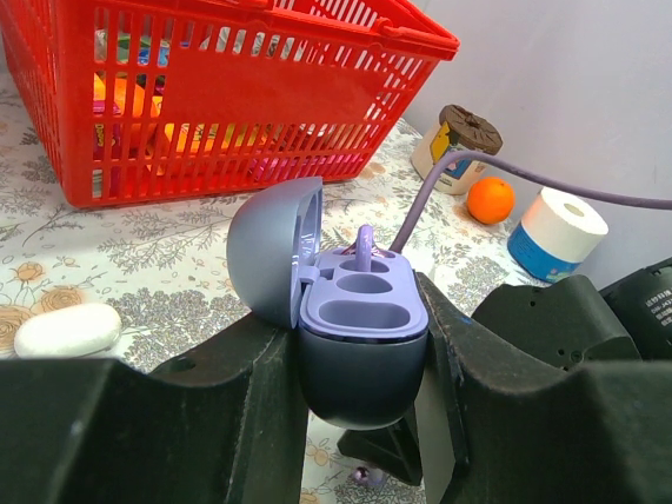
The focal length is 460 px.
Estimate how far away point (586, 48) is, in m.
0.742
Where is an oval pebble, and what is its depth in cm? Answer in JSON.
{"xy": [79, 330], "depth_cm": 33.2}
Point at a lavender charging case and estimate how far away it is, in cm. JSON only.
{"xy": [357, 315], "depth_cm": 10.0}
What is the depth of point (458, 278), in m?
0.624
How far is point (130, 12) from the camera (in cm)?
31.7
